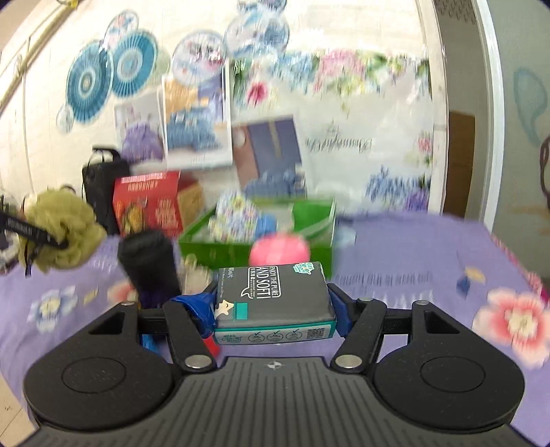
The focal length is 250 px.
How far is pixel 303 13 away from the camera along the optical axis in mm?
456

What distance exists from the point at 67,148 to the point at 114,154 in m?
0.347

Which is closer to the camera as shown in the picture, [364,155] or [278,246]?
[278,246]

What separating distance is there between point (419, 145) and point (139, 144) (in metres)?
0.754

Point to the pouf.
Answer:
(62, 234)

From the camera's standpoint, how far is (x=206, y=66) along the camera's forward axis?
54.5 centimetres

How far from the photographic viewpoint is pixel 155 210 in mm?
581

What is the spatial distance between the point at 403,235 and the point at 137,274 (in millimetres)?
486

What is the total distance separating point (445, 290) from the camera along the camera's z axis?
33.0 cm

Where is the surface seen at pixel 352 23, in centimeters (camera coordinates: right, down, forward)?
(17.9, -46.4, 44.0)

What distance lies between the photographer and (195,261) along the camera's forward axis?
1.483ft

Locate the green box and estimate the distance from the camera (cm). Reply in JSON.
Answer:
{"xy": [229, 254], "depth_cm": 42.8}

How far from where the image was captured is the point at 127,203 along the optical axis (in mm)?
594

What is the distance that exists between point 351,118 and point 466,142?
119.9cm

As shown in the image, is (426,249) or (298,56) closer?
(426,249)

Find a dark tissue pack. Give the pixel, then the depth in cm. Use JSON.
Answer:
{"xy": [272, 303], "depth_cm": 11.1}

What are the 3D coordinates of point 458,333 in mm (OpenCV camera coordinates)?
(59, 35, 62)

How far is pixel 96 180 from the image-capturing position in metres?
0.587

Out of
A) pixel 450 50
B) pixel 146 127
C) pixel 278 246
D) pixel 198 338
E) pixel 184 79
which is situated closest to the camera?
pixel 198 338

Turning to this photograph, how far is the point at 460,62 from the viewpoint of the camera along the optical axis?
990 millimetres
